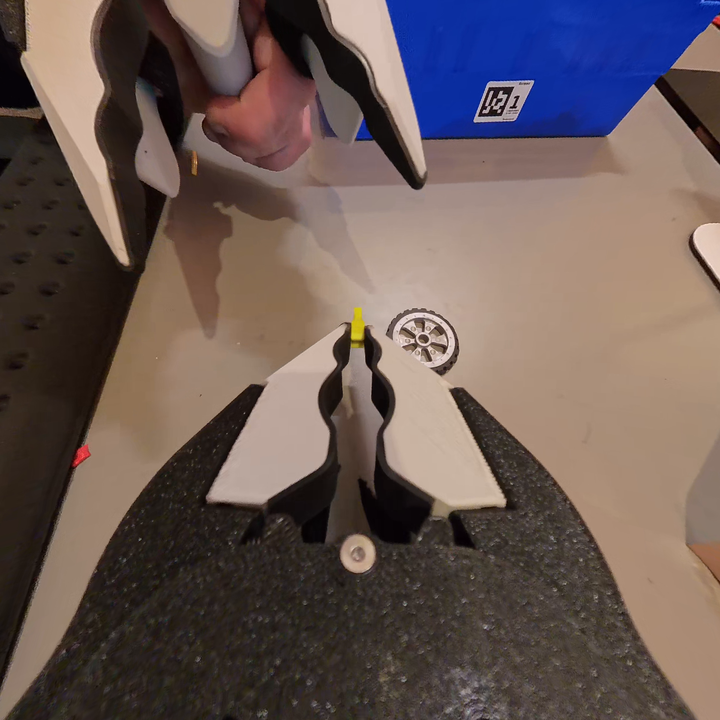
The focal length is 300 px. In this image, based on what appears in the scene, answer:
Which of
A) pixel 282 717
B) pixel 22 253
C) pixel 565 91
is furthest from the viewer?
pixel 565 91

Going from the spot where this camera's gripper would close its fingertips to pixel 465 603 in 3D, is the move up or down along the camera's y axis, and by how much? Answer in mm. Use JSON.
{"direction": "down", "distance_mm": 52}

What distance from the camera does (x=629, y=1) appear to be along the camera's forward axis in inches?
8.07

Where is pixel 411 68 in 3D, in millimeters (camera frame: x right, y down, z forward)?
(38, -218, 226)

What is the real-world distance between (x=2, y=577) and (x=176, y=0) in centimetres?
23.2

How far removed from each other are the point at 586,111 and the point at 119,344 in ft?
1.383

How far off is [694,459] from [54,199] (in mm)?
416

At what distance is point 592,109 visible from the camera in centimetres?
27.4

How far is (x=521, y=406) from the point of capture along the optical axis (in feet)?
0.582

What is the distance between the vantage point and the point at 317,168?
254mm

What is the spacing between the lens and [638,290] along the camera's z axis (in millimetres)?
221

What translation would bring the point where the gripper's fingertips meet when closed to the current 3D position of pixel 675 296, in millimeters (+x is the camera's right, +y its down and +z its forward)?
(230, -32, 68)

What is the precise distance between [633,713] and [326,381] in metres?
0.083

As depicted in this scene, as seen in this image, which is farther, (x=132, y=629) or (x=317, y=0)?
(x=317, y=0)

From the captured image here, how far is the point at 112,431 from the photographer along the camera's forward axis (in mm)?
156

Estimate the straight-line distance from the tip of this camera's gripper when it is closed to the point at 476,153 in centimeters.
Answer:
24.0

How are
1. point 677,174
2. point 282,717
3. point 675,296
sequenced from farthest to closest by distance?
point 677,174
point 675,296
point 282,717

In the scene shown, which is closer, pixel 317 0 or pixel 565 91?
pixel 317 0

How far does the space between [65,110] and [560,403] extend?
0.805 feet

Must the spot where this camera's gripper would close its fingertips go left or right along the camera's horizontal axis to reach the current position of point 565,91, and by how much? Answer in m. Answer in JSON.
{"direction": "right", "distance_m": 0.174}

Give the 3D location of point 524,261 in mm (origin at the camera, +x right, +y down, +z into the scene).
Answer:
(123, -73, 226)

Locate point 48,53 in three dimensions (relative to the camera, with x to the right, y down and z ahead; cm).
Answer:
(-9.0, -8.9, 8.8)

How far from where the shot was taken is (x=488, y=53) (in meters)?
0.223

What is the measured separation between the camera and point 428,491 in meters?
0.065

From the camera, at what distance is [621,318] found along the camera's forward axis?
0.686 feet

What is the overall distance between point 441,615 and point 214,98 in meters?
0.218

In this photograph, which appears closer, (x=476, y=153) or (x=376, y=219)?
(x=376, y=219)
